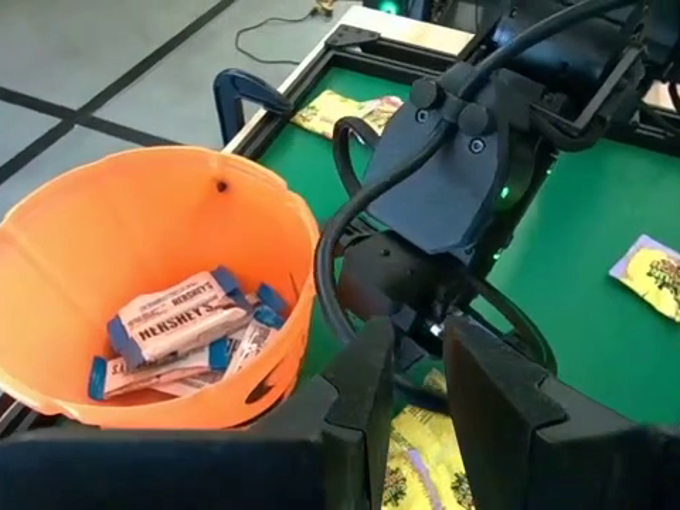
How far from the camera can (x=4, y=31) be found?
7.965 ft

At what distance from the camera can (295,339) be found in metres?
0.24

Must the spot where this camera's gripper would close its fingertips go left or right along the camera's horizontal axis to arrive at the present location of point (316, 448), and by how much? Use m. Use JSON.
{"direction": "left", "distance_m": 0.022}

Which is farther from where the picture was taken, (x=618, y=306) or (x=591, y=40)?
(x=618, y=306)

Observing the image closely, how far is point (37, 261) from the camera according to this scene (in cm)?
28.6

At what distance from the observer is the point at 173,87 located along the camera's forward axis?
2.17 meters

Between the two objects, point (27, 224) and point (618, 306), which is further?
point (618, 306)

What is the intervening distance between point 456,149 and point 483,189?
0.83 inches

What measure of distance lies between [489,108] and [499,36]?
0.201 feet

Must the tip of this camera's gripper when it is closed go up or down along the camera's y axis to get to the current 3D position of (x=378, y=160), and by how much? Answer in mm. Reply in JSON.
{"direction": "up", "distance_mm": 64}

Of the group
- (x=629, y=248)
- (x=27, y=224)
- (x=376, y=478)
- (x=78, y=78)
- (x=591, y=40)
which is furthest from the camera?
(x=78, y=78)

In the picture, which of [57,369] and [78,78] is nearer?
[57,369]

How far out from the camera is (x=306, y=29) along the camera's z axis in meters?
2.52

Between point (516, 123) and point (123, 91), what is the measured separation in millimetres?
2297

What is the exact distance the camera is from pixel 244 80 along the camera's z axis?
20.88 inches

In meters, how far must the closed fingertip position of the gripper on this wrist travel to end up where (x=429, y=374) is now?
0.25

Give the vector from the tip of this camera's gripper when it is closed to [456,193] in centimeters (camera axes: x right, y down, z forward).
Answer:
(3.1, -4.7, 8.9)

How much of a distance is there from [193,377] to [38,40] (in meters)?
2.73

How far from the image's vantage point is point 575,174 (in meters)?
0.50

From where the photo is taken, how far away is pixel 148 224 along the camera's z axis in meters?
0.34

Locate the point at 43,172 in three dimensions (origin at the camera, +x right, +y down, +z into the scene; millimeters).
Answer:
(-1096, -307, 1800)

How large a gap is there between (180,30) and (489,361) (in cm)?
282.7

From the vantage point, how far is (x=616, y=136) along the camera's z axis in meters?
0.54

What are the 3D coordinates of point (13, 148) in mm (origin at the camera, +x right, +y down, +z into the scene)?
(-1258, -414, 1886)

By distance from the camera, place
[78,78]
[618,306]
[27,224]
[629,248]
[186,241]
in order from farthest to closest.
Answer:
[78,78] → [629,248] → [618,306] → [186,241] → [27,224]

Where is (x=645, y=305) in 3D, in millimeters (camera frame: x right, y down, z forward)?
(277, 46, 391)

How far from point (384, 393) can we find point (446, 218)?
0.14m
